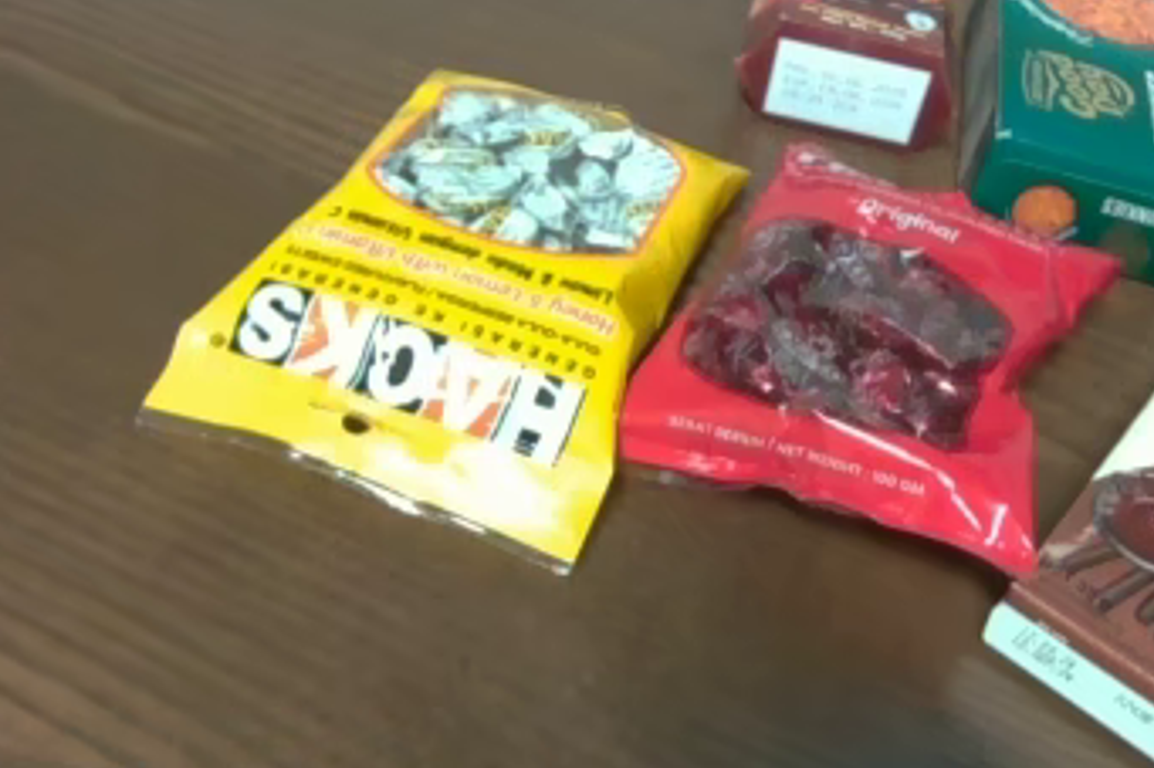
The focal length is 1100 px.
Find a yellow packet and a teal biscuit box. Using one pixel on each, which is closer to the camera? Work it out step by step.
Yellow packet: pixel (414, 346), depth ≈ 27.1 cm
Teal biscuit box: pixel (1091, 147), depth ≈ 34.6 cm
Comparison: 27.1 < 34.6
Answer: yellow packet
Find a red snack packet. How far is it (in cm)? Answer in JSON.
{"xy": [820, 387], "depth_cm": 27.5}
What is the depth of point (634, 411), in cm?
27.6
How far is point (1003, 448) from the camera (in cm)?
27.2
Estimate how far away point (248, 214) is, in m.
0.33
